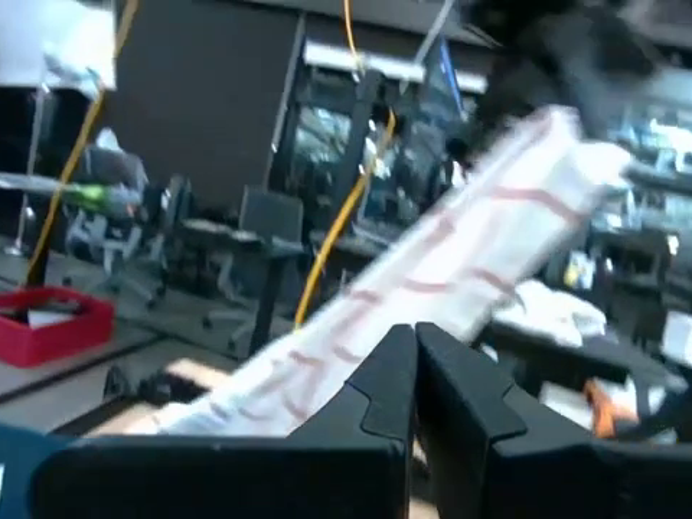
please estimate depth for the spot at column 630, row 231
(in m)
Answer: 2.86
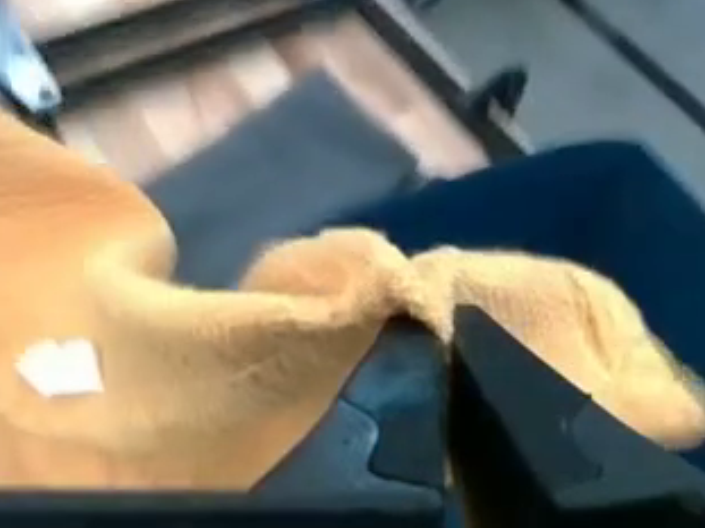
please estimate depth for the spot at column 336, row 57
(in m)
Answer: 0.64
